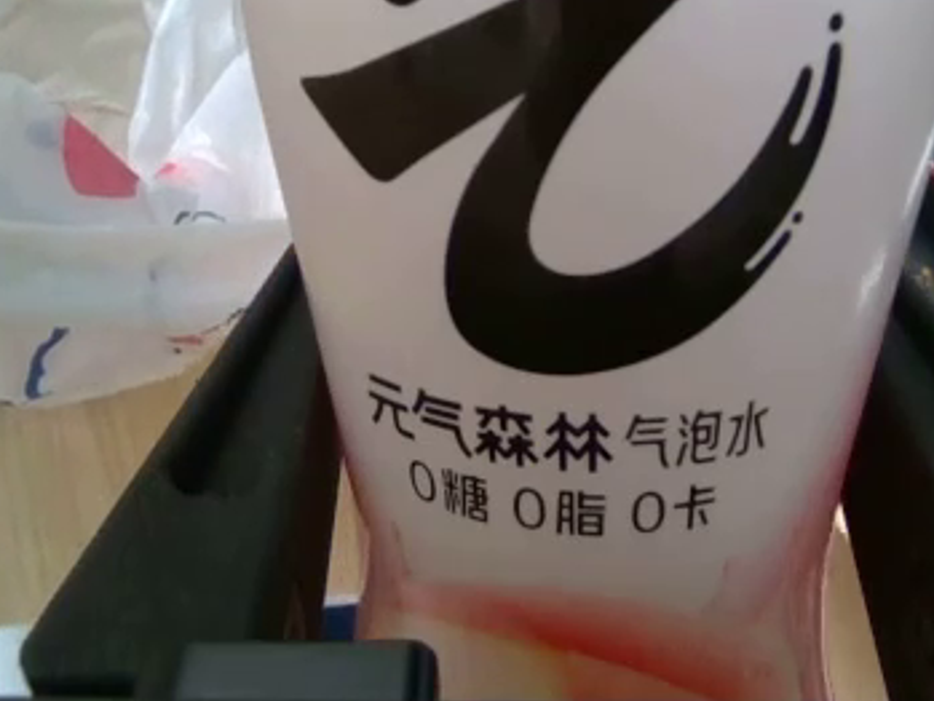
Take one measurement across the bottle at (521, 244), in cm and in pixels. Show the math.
Physical span ≈ 5.4 cm
Opposite edges: (295, 244), (908, 244)
Apparent span = 908 − 295 = 613 px
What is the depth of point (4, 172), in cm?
17.5
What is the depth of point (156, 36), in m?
0.318
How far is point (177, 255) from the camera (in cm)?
22.1
